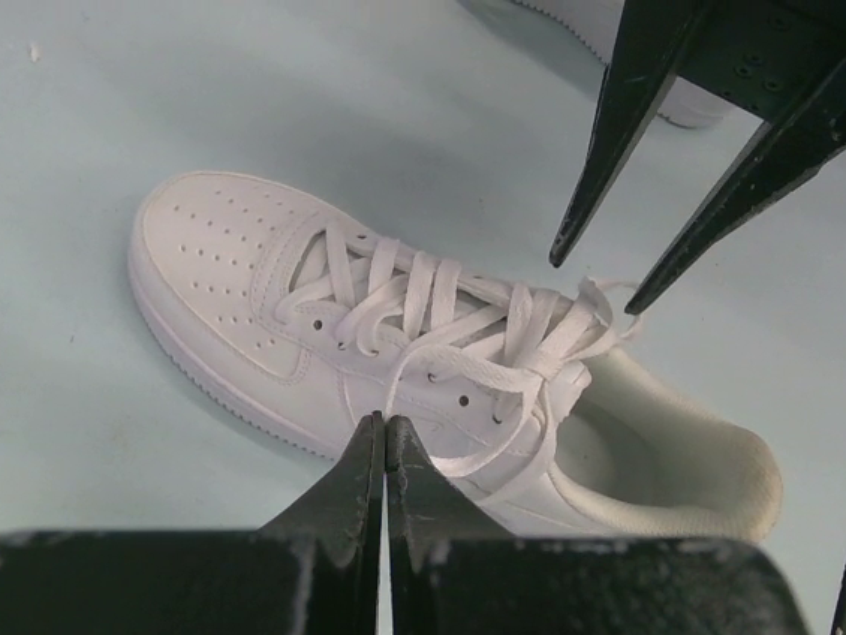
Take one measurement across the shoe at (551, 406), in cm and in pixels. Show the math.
Actual size ~ 27.0 cm
Opposite edges: (130, 275), (779, 477)
Apparent size = sqrt((779 - 130)**2 + (477 - 275)**2) = 680 px
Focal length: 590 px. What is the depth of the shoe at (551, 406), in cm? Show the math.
Distance = focal length * actual size / apparent size = 590 * 27.0 / 680 = 23.4 cm
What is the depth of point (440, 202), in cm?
32.8
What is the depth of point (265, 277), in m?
0.23
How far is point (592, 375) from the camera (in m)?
0.24
